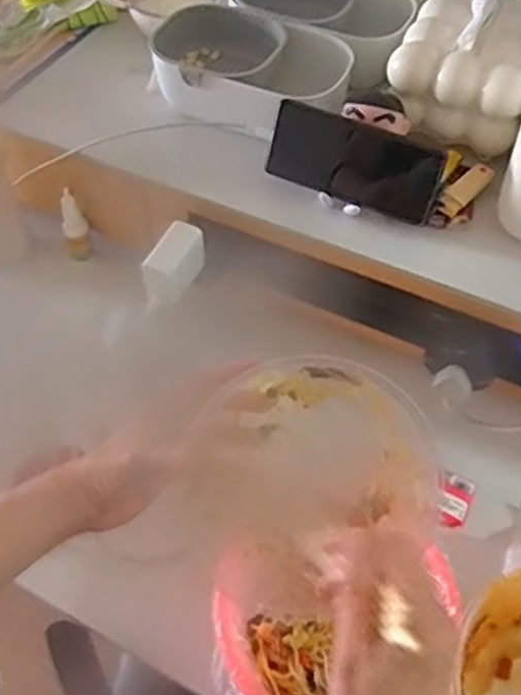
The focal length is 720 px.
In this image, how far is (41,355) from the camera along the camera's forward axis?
90.8 cm

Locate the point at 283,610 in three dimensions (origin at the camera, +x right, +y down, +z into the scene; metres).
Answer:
(0.019, 0.207, 0.621)

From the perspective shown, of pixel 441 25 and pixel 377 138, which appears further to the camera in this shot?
pixel 377 138

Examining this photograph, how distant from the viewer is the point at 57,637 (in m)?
1.105

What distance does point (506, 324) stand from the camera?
651mm

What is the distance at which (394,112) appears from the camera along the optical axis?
0.655 metres

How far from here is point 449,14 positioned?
701mm

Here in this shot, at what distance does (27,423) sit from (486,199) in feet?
1.956

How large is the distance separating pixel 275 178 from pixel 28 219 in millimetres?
325

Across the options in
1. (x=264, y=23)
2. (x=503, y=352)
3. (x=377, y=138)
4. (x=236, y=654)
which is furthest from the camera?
(x=377, y=138)

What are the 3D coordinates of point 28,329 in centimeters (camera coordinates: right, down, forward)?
(-29.0, -2.5, 90.6)

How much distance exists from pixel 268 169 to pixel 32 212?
12.23 inches

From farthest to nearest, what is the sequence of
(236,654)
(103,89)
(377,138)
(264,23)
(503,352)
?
(377,138) > (103,89) > (264,23) > (503,352) > (236,654)

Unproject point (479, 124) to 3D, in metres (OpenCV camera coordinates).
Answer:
(0.217, -0.220, 0.692)

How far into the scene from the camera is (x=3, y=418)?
916 millimetres

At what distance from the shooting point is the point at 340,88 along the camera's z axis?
68.1 cm

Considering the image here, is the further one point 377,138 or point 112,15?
point 377,138

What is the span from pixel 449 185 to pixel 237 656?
1.468 feet

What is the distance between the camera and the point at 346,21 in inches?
31.37

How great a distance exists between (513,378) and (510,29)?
1.141 feet

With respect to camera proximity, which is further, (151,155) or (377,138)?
(377,138)

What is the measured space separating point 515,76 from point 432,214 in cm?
14.7

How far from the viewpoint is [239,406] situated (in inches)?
21.10
